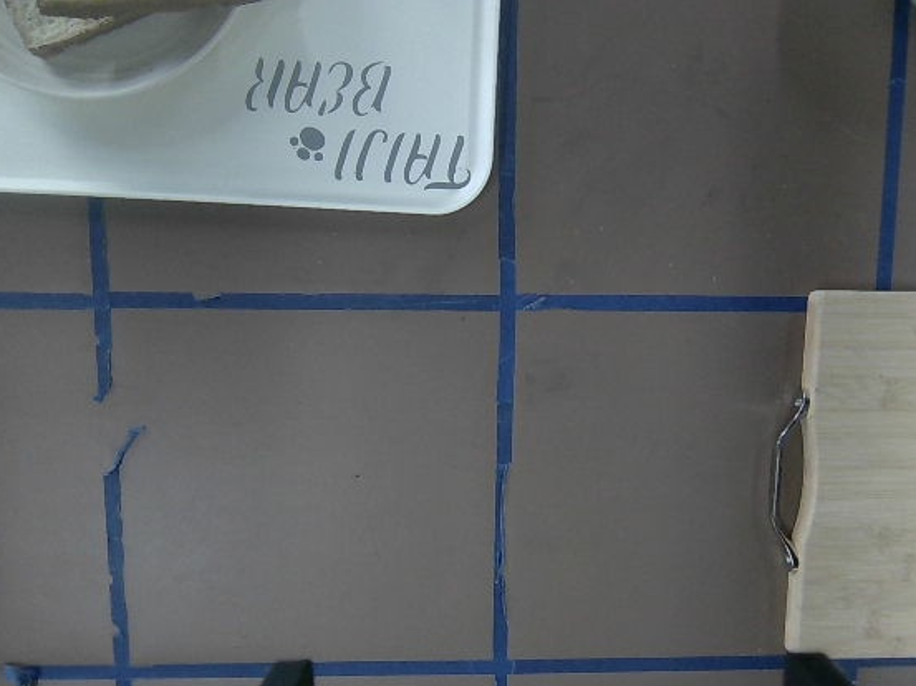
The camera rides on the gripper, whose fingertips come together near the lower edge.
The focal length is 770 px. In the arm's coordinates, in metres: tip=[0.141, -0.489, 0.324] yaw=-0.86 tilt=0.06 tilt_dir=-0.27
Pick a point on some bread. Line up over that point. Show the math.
Bread: pixel (47, 35)
Spot straight below the gripper: (483, 448)
Error right in the picture ≈ -0.235 m
Error up in the picture ≈ 0.238 m
Picture right, in the arm's axes = (cos(yaw), sin(yaw)) = (cos(-0.86), sin(-0.86)) = (0.652, -0.758)
Picture up, in the arm's axes = (-sin(yaw), cos(yaw)) = (0.758, 0.652)
Move = error right × picture right + error up × picture up = -0.235 × (0.652, -0.758) + 0.238 × (0.758, 0.652) = (0.027, 0.333) m
Target = tip + move = (0.141, -0.489) + (0.027, 0.333) = (0.168, -0.156) m
Distance to move = √(0.027² + 0.333²) = 0.334 m
Already lined up (within 0.02 m)? 0.334 ≥ 0.02, so no
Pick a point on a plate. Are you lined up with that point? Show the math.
Plate: pixel (149, 48)
Spot straight below the gripper: (483, 448)
Error right in the picture ≈ -0.186 m
Error up in the picture ≈ 0.236 m
Picture right, in the arm's axes = (cos(yaw), sin(yaw)) = (cos(-0.86), sin(-0.86)) = (0.652, -0.758)
Picture up, in the arm's axes = (-sin(yaw), cos(yaw)) = (0.758, 0.652)
Move = error right × picture right + error up × picture up = -0.186 × (0.652, -0.758) + 0.236 × (0.758, 0.652) = (0.058, 0.295) m
Target = tip + move = (0.141, -0.489) + (0.058, 0.295) = (0.199, -0.194) m
Distance to move = √(0.058² + 0.295²) = 0.301 m
Lined up (within 0.02 m)? 0.301 ≥ 0.02, so no
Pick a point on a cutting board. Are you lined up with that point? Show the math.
Cutting board: pixel (905, 519)
Spot straight below the gripper: (483, 448)
Error right in the picture ≈ 0.265 m
Error up in the picture ≈ -0.050 m
Picture right, in the arm's axes = (cos(yaw), sin(yaw)) = (cos(-0.86), sin(-0.86)) = (0.652, -0.758)
Picture up, in the arm's axes = (-sin(yaw), cos(yaw)) = (0.758, 0.652)
Move = error right × picture right + error up × picture up = 0.265 × (0.652, -0.758) + (-0.050) × (0.758, 0.652) = (0.135, -0.233) m
Target = tip + move = (0.141, -0.489) + (0.135, -0.233) = (0.276, -0.722) m
Distance to move = √(0.135² + (-0.233)²) = 0.269 m
Lined up (within 0.02 m)? 0.269 ≥ 0.02, so no
